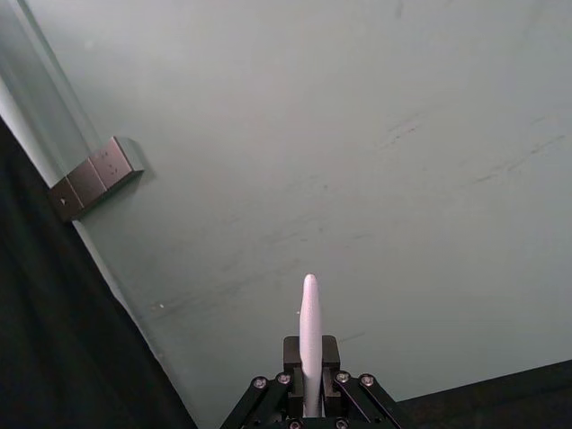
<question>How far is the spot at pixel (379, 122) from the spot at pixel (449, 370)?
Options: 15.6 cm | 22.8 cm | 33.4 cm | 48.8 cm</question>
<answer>48.8 cm</answer>
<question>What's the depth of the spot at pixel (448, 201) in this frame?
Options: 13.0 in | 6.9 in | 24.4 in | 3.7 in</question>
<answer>24.4 in</answer>
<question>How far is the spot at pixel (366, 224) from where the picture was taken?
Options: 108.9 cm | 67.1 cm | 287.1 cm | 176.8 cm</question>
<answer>67.1 cm</answer>
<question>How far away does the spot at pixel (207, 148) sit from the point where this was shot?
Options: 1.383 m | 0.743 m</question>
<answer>0.743 m</answer>
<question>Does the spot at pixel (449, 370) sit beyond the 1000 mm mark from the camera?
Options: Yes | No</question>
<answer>No</answer>
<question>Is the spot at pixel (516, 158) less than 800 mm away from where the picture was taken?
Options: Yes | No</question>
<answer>Yes</answer>
